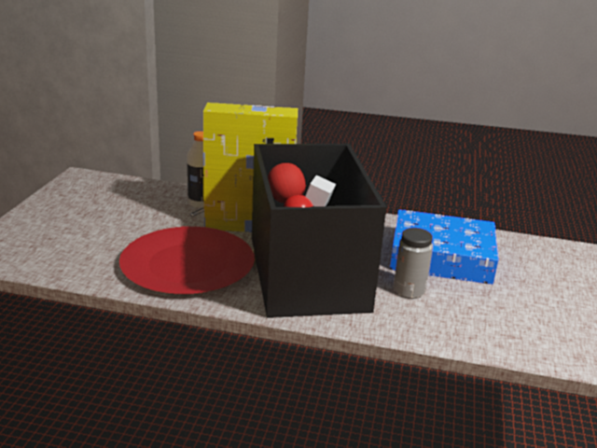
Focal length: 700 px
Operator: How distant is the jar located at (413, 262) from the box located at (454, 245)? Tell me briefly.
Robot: Roughly 0.16 m in a straight line.
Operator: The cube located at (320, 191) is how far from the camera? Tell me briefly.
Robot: Estimated at 1.36 m.
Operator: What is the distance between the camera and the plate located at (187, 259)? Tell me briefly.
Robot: Roughly 1.43 m from the viewpoint.
